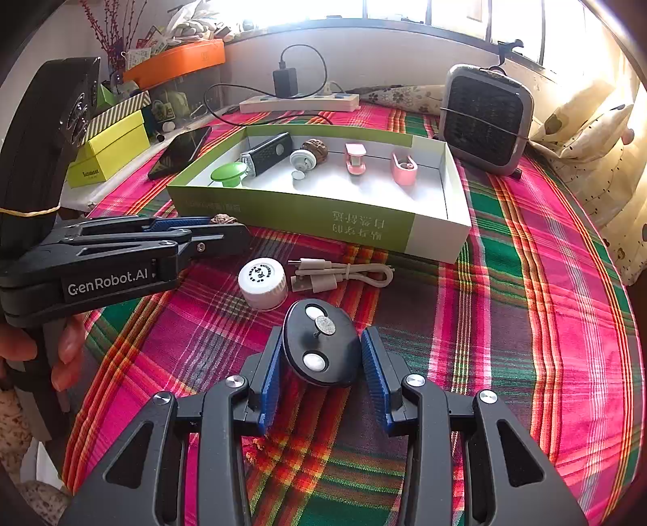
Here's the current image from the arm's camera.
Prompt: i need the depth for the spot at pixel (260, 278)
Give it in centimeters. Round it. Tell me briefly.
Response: 13 cm from the camera.

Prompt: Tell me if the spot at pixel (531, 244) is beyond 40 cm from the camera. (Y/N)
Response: N

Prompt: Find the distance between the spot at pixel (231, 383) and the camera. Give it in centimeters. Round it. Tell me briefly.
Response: 8 cm from the camera.

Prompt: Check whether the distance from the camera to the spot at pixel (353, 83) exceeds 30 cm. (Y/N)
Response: Y

